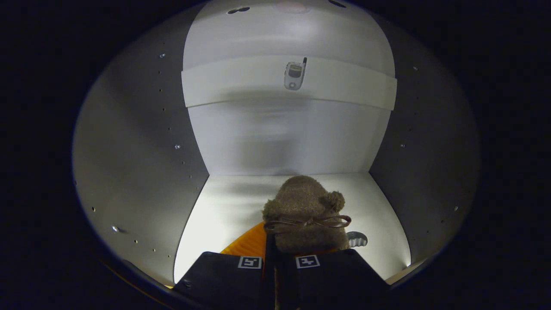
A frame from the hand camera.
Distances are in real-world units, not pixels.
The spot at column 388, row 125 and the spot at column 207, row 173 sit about 36.5 cm from each other.
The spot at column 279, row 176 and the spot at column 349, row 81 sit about 22.5 cm from each other.
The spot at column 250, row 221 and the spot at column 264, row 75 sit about 23.1 cm from each other.
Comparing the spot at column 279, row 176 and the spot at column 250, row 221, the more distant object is the spot at column 279, row 176.
